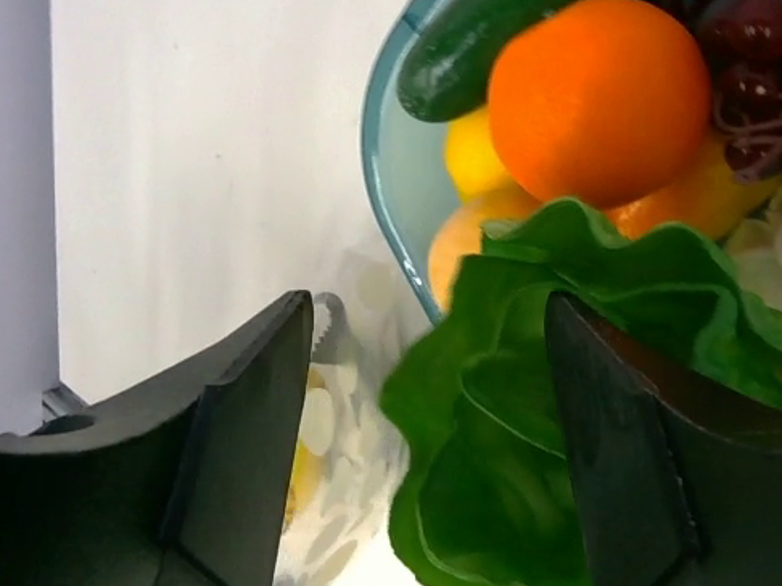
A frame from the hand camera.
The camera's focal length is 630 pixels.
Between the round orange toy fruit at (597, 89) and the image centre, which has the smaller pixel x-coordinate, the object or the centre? the centre
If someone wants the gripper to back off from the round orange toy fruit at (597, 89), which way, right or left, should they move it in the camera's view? left
